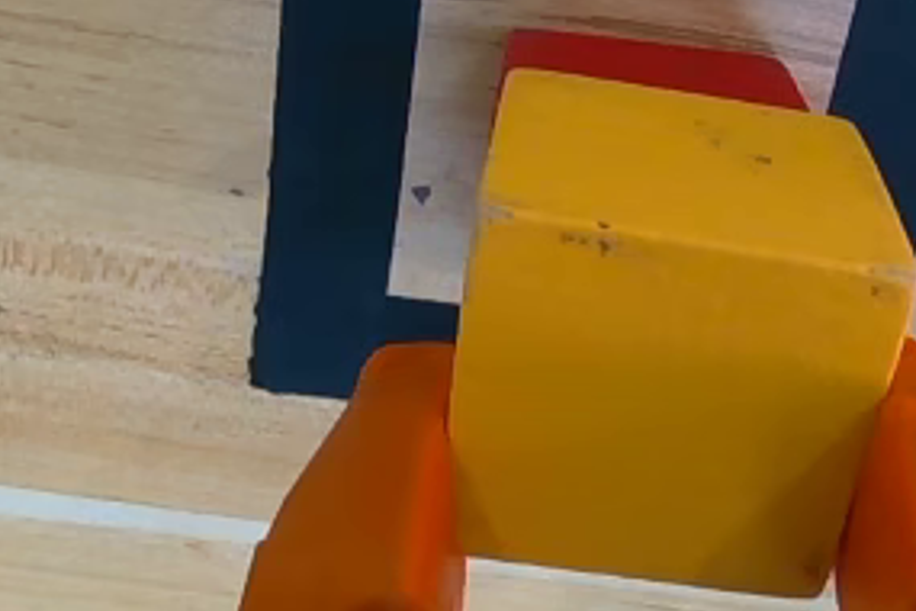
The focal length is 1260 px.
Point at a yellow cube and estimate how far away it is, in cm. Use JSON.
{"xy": [695, 281], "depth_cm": 11.4}
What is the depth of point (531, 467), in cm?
12.2
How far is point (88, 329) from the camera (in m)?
0.203
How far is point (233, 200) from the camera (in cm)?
19.4
